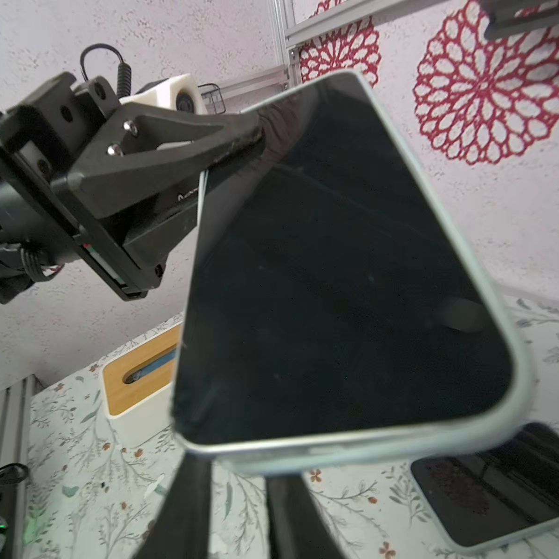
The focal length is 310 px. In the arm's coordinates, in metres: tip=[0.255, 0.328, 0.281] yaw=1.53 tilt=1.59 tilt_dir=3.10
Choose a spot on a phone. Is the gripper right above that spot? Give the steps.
Phone: at (344, 290)
Spot straight below the gripper: (242, 451)
Error right in the picture ≈ 0.037 m
Error up in the picture ≈ 0.001 m
Picture right, in the arm's axes = (cos(yaw), sin(yaw)) = (cos(1.53), sin(1.53)) = (0.041, 0.999)
Picture up, in the arm's axes = (-sin(yaw), cos(yaw)) = (-0.999, 0.041)
Move = error right × picture right + error up × picture up = 0.037 × (0.041, 0.999) + 0.001 × (-0.999, 0.041) = (0.001, 0.037) m
Target = tip + move = (0.255, 0.328) + (0.001, 0.037) = (0.256, 0.365) m
Length of the move = √(0.001² + 0.037²) = 0.037 m
Lined up (within 0.02 m)? 0.037 ≥ 0.02, so no
